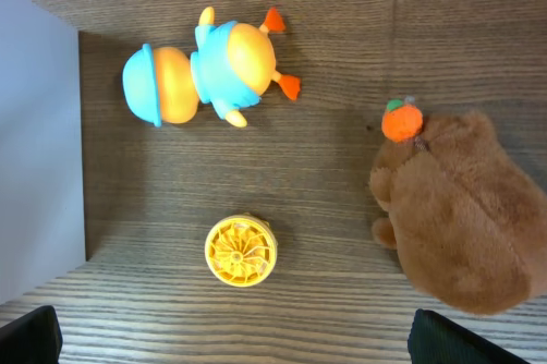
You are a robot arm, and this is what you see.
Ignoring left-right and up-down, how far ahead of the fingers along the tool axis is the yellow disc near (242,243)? Something like 14.1 cm.
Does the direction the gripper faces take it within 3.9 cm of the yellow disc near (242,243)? Nope
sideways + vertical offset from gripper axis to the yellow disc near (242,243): It's 0.3 cm to the right and 6.3 cm down in the gripper's frame.
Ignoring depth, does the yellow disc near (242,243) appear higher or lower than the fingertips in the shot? The yellow disc near (242,243) is higher in the shot.
